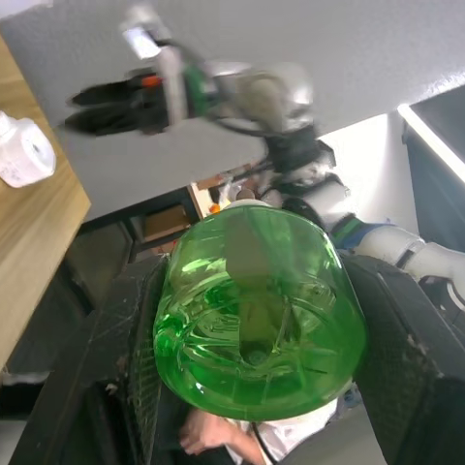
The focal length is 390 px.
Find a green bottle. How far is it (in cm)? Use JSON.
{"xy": [260, 331], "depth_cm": 7.5}
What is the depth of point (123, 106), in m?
0.367
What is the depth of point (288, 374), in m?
0.079
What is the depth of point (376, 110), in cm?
86.0
